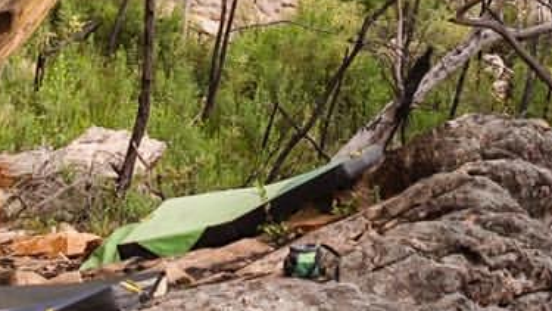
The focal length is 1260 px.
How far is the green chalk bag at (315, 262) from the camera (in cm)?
568.4
